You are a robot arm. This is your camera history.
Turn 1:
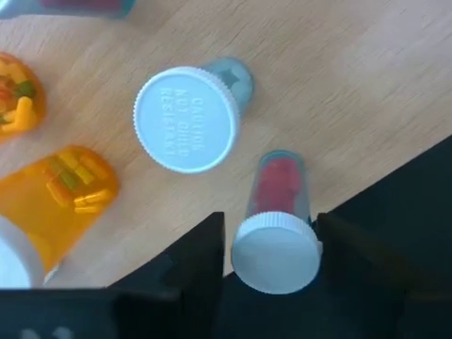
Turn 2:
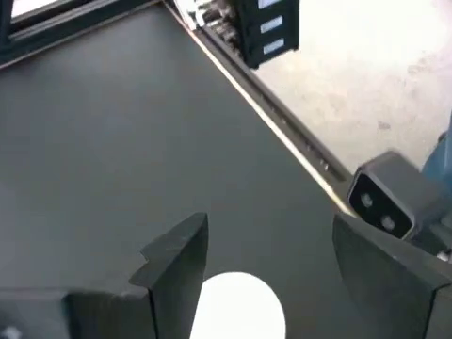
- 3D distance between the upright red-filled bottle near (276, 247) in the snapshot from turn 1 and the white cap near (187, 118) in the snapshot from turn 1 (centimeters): 4
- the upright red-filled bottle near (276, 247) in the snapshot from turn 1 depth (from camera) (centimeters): 9
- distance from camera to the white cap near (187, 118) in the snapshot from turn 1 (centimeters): 7
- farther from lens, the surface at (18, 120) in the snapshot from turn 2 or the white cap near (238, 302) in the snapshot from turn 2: surface at (18, 120) in the snapshot from turn 2
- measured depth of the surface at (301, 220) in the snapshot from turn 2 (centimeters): 22
